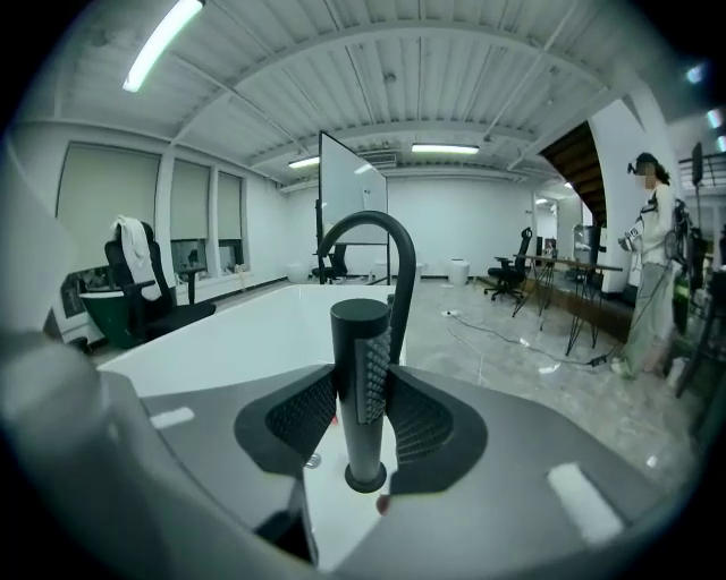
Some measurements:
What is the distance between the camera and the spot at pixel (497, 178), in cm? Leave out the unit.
314.2
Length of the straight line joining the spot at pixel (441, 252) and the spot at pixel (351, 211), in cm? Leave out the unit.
307.9
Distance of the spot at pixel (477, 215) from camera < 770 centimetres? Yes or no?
yes
